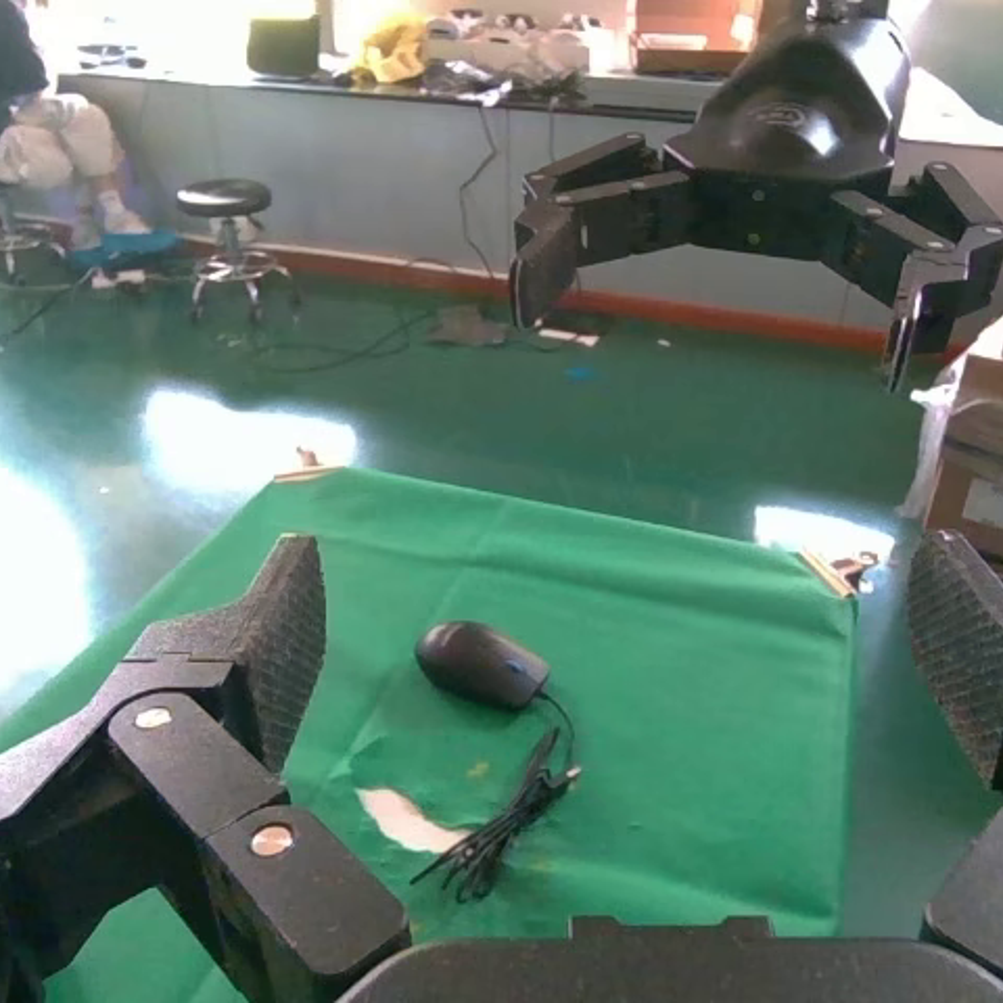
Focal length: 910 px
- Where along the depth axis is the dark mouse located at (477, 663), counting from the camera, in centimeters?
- Depth: 69.9 cm.
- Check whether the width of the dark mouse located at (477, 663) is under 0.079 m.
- yes
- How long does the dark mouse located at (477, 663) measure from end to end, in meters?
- Roughly 0.099 m at its longest.
